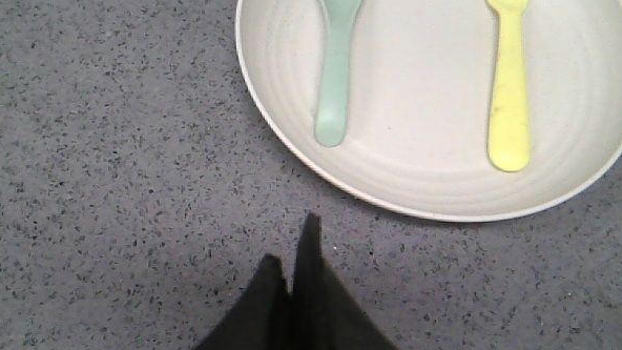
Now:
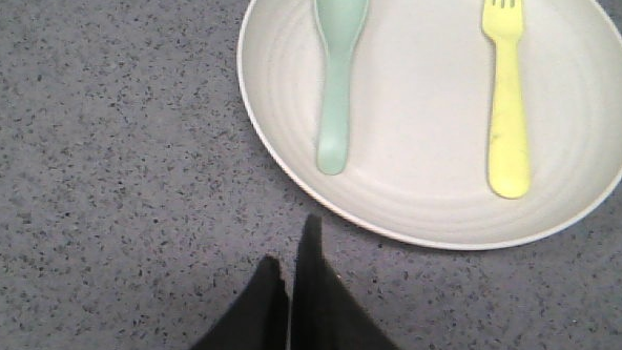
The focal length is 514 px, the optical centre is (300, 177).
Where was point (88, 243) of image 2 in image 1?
[82, 212]
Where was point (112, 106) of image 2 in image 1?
[107, 75]
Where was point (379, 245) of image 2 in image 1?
[376, 217]
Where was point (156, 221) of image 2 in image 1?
[151, 191]
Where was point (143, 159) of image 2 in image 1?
[138, 128]
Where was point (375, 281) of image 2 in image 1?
[371, 253]
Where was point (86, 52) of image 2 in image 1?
[80, 19]
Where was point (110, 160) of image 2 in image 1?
[105, 129]
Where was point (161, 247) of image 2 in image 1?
[156, 217]
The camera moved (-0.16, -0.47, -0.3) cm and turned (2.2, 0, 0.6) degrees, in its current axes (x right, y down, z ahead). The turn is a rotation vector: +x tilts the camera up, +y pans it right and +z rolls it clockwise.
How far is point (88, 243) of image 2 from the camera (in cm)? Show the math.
Same point in image 1: (82, 212)
Lens distortion: small
With the camera's turn undone = (82, 212) rotated by (-2.2, 0, -0.6) degrees = (82, 234)
Parallax in y = 234 - 243 = -9 px, too small to triangulate
Estimated depth ~ 26.8 cm
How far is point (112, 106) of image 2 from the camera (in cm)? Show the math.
Same point in image 1: (107, 75)
Lens distortion: small
With the camera's turn undone = (107, 75) rotated by (-2.2, 0, -0.6) degrees = (107, 97)
Parallax in y = 97 - 106 = -9 px, too small to triangulate
Estimated depth ~ 30.6 cm
